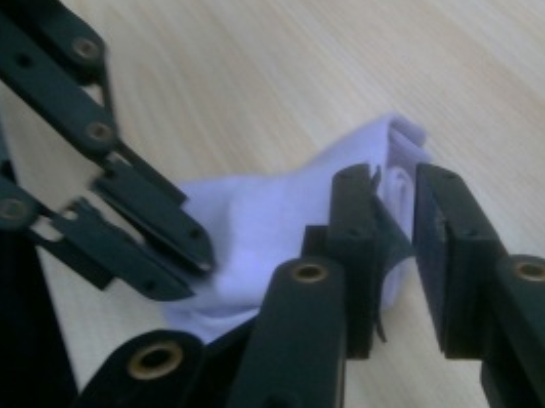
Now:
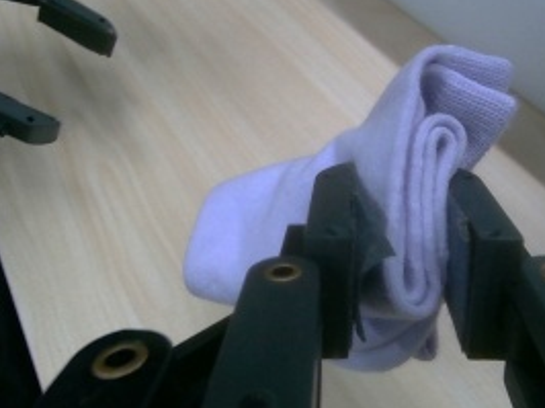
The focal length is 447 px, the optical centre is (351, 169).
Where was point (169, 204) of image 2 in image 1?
[222, 116]
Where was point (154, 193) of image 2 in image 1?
[204, 104]
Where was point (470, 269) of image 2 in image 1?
on the gripper
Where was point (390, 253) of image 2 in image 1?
moved
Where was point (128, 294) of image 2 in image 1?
hidden
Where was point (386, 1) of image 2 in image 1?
out of view
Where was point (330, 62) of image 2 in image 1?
out of view
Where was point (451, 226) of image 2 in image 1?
on the gripper
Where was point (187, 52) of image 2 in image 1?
out of view
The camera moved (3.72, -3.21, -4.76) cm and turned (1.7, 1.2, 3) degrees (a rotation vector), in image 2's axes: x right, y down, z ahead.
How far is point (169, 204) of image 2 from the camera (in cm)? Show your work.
Same point in image 1: (222, 116)
Lens distortion: small
With the camera's turn undone = (222, 116) rotated by (-1.7, -1.2, -3) degrees = (210, 136)
Shift in y = 136 - 204 = -68 px
Pixels from centre = 136 - 169 = -33 px
Depth = (focal length · move down - pixels from centre · move ahead) / shift = (447 · (-3.21) - (-33) · (-4.76)) / (-68) = (-1434.87 - 157.08) / (-68) = -1591.95 / (-68) = 23.4 cm
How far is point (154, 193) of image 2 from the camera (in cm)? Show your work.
Same point in image 1: (204, 104)
Lens distortion: small
With the camera's turn undone = (204, 104) rotated by (-1.7, -1.2, -3) degrees = (191, 125)
Shift in y = 125 - 193 = -68 px
Pixels from centre = 125 - 169 = -44 px
Depth = (focal length · move down - pixels from centre · move ahead) / shift = (447 · (-3.21) - (-44) · (-4.76)) / (-68) = (-1434.87 - 209.44) / (-68) = -1644.31 / (-68) = 24.2 cm
